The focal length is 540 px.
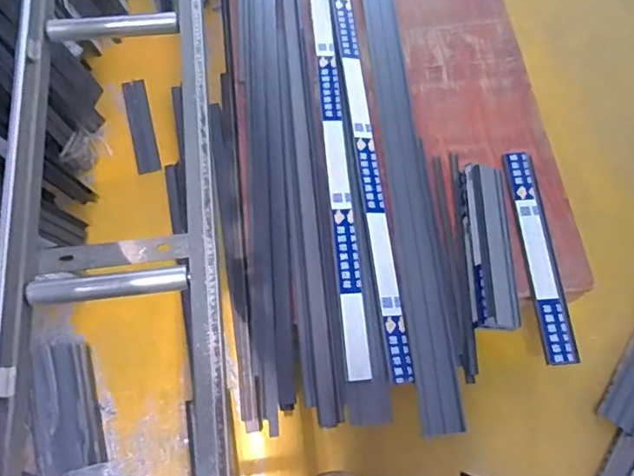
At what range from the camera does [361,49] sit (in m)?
1.711

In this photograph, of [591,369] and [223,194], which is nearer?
[591,369]

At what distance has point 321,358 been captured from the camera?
133.4cm

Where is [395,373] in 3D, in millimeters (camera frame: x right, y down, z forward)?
(194, 330, 1324)

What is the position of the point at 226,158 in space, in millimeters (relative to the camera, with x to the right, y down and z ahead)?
(-284, -251, 1724)

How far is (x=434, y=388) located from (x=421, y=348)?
0.326 feet

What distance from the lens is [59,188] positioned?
1620 millimetres

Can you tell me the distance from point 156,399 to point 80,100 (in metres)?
0.946

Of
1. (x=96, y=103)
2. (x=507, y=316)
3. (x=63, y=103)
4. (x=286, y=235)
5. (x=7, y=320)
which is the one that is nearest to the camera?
(x=7, y=320)

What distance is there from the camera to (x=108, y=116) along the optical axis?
5.967 feet

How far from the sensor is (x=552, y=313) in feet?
4.545

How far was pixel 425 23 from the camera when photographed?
5.725 feet

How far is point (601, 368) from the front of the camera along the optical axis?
1456mm

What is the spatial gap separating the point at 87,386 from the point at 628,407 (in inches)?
56.61

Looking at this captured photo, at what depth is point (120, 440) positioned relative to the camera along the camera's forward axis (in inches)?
57.12

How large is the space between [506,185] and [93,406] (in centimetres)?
125.9

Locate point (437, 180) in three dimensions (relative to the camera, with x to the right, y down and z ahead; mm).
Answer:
(347, -166, 1543)

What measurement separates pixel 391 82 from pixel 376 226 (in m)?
0.479

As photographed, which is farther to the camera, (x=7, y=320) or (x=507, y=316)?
(x=507, y=316)

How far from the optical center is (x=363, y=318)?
1371mm

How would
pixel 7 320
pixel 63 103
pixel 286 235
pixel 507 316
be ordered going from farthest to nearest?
pixel 63 103, pixel 286 235, pixel 507 316, pixel 7 320

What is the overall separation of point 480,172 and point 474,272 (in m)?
0.284
